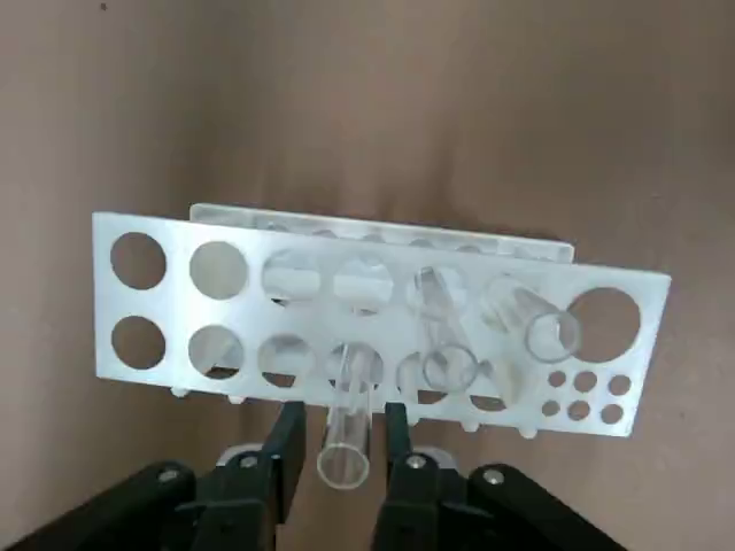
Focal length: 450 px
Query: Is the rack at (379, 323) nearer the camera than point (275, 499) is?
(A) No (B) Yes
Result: A
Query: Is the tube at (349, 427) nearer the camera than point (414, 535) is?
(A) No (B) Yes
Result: A
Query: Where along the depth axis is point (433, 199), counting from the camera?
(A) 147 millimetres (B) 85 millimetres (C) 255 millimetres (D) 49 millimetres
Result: C
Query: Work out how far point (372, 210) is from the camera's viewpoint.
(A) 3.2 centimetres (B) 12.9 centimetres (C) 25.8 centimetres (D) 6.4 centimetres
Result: C
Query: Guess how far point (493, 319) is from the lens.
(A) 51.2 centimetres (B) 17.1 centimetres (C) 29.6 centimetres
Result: B
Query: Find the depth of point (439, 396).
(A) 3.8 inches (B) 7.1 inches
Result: B
